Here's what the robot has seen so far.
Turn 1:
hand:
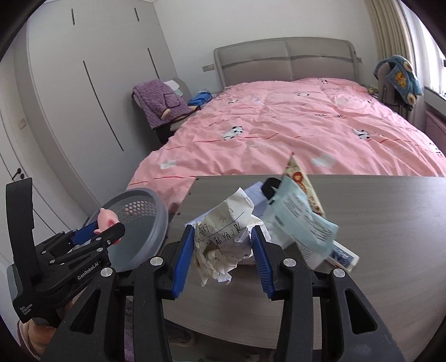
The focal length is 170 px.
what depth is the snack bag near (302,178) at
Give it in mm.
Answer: 210
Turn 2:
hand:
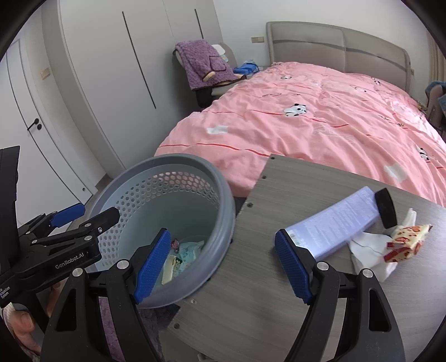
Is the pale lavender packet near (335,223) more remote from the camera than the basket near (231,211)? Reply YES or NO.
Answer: NO.
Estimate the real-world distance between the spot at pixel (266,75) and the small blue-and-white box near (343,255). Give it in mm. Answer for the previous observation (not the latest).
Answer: 2169
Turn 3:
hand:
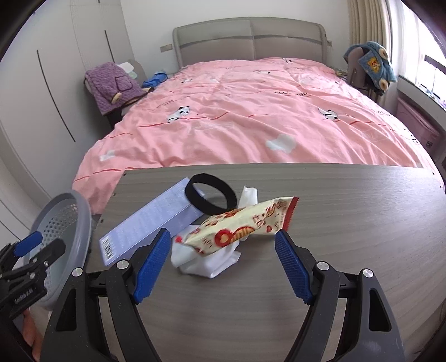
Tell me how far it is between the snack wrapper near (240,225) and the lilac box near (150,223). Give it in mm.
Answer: 106
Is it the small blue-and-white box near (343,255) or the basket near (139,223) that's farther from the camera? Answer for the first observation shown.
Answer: basket
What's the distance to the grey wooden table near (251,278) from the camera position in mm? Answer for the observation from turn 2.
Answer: 166
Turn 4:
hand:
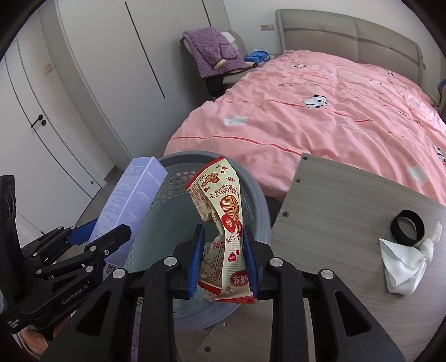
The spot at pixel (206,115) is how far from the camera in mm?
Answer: 567
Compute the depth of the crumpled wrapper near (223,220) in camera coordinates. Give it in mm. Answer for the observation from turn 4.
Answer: 108
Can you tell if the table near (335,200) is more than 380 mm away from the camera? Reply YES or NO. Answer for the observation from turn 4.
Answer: NO.
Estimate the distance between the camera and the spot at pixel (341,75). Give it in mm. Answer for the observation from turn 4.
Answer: 704
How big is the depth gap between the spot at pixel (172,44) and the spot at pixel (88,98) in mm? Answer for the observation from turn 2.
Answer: 394
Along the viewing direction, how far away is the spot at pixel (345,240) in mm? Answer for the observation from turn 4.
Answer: 155
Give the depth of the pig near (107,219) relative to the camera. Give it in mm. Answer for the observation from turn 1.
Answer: 179
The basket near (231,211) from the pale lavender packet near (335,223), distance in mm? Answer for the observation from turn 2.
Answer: 121
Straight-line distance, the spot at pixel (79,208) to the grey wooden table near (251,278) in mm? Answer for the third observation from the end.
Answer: 237
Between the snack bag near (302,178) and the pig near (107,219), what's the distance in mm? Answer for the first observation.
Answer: 258
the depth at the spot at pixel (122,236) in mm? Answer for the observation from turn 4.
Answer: 140
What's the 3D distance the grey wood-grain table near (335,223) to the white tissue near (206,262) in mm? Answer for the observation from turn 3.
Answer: 163
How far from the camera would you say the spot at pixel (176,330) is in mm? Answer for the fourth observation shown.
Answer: 116
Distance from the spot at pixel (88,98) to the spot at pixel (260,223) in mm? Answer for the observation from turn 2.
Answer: 1215
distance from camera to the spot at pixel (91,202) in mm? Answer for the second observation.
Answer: 1334
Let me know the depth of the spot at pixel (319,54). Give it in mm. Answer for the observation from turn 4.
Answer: 1081
